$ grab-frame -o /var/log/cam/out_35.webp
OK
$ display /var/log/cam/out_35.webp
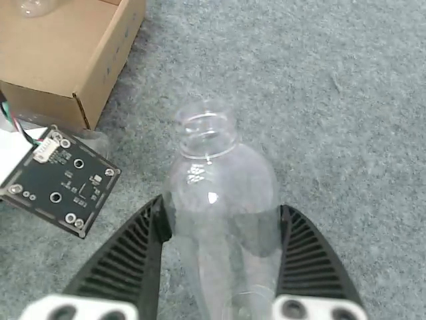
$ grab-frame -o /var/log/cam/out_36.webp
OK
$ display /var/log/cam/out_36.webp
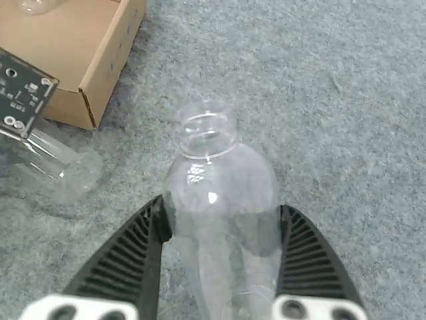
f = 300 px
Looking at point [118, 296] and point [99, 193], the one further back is point [99, 193].
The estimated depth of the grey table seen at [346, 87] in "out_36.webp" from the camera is 339 millimetres.
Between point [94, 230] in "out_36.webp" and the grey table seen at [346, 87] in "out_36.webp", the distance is 294 millimetres.
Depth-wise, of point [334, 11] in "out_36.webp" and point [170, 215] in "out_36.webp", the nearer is point [170, 215] in "out_36.webp".
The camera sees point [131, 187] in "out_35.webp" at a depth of 239 millimetres.
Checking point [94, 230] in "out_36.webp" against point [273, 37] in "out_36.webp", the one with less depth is point [94, 230] in "out_36.webp".
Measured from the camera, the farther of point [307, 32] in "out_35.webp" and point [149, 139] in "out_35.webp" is point [307, 32] in "out_35.webp".
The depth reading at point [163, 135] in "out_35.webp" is 267 millimetres.
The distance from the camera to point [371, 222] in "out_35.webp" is 268 millimetres.
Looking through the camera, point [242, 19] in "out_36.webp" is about 358 millimetres away.
